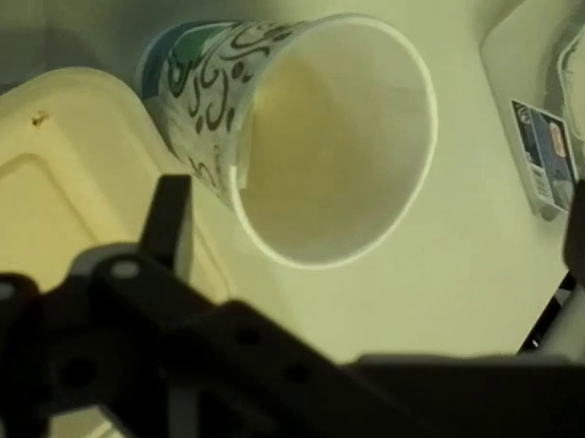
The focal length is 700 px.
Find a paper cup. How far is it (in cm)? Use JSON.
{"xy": [290, 104], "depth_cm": 30.9}
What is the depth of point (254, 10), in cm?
33.3
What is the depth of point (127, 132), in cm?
26.6
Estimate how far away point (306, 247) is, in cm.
25.4
